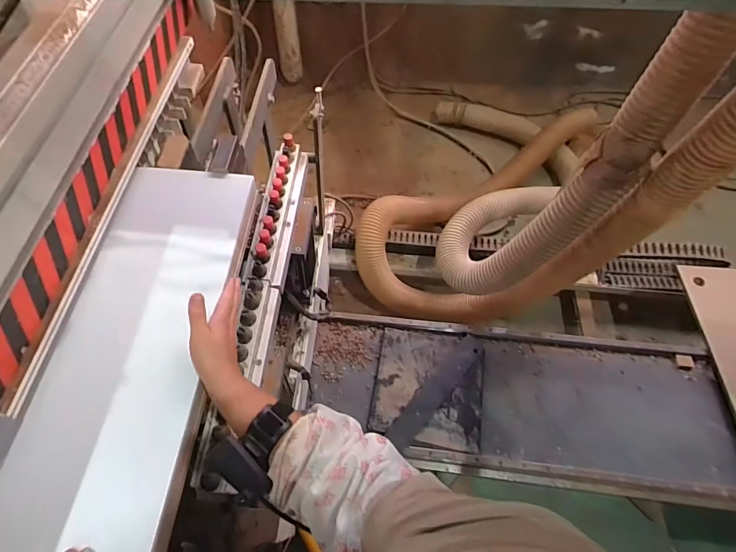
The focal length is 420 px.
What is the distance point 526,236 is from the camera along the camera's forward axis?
1.168 m

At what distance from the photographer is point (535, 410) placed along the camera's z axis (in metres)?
1.191

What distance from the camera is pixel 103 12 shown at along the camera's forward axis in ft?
1.663

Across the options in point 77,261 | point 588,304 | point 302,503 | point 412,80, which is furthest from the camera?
point 412,80

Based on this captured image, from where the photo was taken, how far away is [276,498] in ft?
1.389

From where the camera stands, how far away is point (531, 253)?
117.7 cm

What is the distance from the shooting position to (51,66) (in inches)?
17.50

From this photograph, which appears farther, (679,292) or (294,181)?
(679,292)

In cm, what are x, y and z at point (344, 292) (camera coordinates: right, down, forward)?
(-9.9, 6.5, 165.0)

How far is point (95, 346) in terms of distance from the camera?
0.517m

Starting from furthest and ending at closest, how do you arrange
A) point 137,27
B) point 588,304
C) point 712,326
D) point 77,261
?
point 588,304 > point 712,326 > point 137,27 > point 77,261

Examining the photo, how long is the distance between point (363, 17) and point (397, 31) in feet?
0.629

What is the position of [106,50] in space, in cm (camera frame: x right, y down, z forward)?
(-35.6, -30.7, 53.1)

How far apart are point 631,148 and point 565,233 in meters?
0.241

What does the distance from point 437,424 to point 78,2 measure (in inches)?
44.64

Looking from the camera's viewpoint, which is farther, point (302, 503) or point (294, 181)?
point (294, 181)

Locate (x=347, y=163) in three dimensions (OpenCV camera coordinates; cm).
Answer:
(-11.2, -55.3, 205.6)

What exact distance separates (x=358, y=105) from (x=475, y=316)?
118.2cm

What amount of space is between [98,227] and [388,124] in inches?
67.78

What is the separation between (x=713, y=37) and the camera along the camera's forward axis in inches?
29.48

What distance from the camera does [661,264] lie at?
1.528 m

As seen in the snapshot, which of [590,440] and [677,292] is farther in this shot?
[677,292]

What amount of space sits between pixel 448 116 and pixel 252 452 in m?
1.966
